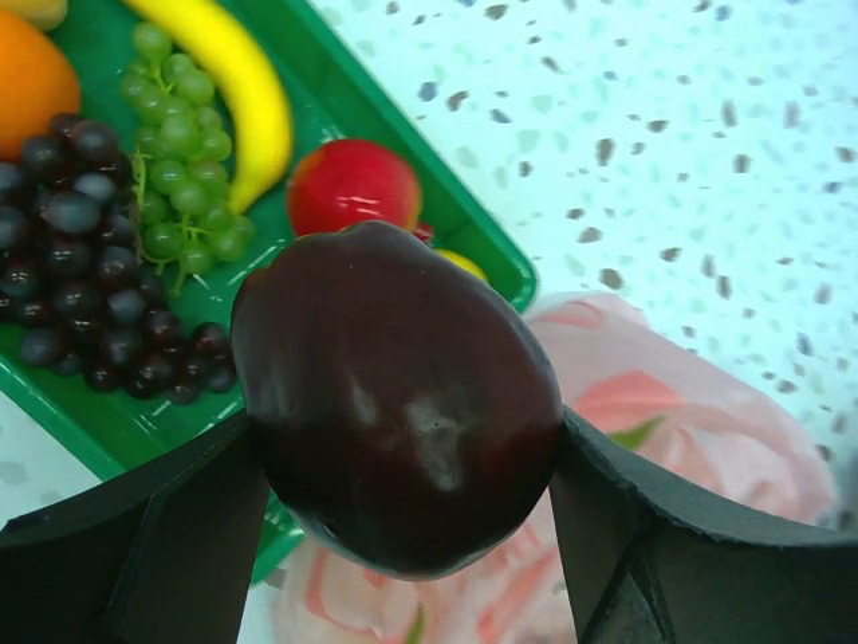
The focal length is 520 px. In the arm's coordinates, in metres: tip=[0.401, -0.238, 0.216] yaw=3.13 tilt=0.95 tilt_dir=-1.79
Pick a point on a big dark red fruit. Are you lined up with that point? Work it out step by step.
Big dark red fruit: pixel (389, 389)
Spot straight below the gripper: (408, 412)
Offset right in the picture ≈ -0.015 m
Offset up in the picture ≈ 0.008 m
Picture right, in the arm's axes = (cos(yaw), sin(yaw)) = (cos(3.13), sin(3.13)) = (-1.000, 0.012)
Picture up, in the arm's axes = (-sin(yaw), cos(yaw)) = (-0.012, -1.000)
Move = offset right * picture right + offset up * picture up = -0.015 * (-1.000, 0.012) + 0.008 * (-0.012, -1.000) = (0.015, -0.008) m
New position = tip + move = (0.401, -0.238) + (0.015, -0.008) = (0.416, -0.246) m
Distance to move = sqrt(0.015^2 + (-0.008)^2) = 0.017 m
Lined up (within 0.02 m)? 0.017 < 0.02, so yes
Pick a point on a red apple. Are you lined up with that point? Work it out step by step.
Red apple: pixel (351, 185)
Spot straight below the gripper: (408, 412)
Offset right in the picture ≈ -0.001 m
Offset up in the picture ≈ 0.108 m
Picture right, in the arm's axes = (cos(yaw), sin(yaw)) = (cos(3.13), sin(3.13)) = (-1.000, 0.012)
Picture up, in the arm's axes = (-sin(yaw), cos(yaw)) = (-0.012, -1.000)
Move = offset right * picture right + offset up * picture up = -0.001 * (-1.000, 0.012) + 0.108 * (-0.012, -1.000) = (0.000, -0.108) m
New position = tip + move = (0.401, -0.238) + (0.000, -0.108) = (0.401, -0.346) m
Distance to move = sqrt(0.000^2 + (-0.108)^2) = 0.108 m
Lined up (within 0.02 m)? 0.108 >= 0.02, so no
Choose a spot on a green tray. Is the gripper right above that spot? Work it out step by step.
Green tray: pixel (107, 430)
Spot straight below the gripper: (408, 412)
Offset right in the picture ≈ -0.121 m
Offset up in the picture ≈ -0.020 m
Picture right, in the arm's axes = (cos(yaw), sin(yaw)) = (cos(3.13), sin(3.13)) = (-1.000, 0.012)
Picture up, in the arm's axes = (-sin(yaw), cos(yaw)) = (-0.012, -1.000)
Move = offset right * picture right + offset up * picture up = -0.121 * (-1.000, 0.012) + (-0.020) * (-0.012, -1.000) = (0.121, 0.019) m
New position = tip + move = (0.401, -0.238) + (0.121, 0.019) = (0.522, -0.219) m
Distance to move = sqrt(0.121^2 + 0.019^2) = 0.122 m
Lined up (within 0.02 m)? 0.122 >= 0.02, so no
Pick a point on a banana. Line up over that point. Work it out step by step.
Banana: pixel (243, 93)
Spot straight below the gripper: (408, 412)
Offset right in the picture ≈ -0.060 m
Offset up in the picture ≈ 0.169 m
Picture right, in the arm's axes = (cos(yaw), sin(yaw)) = (cos(3.13), sin(3.13)) = (-1.000, 0.012)
Picture up, in the arm's axes = (-sin(yaw), cos(yaw)) = (-0.012, -1.000)
Move = offset right * picture right + offset up * picture up = -0.060 * (-1.000, 0.012) + 0.169 * (-0.012, -1.000) = (0.058, -0.170) m
New position = tip + move = (0.401, -0.238) + (0.058, -0.170) = (0.459, -0.408) m
Distance to move = sqrt(0.058^2 + (-0.170)^2) = 0.180 m
Already lined up (within 0.02 m)? 0.180 >= 0.02, so no
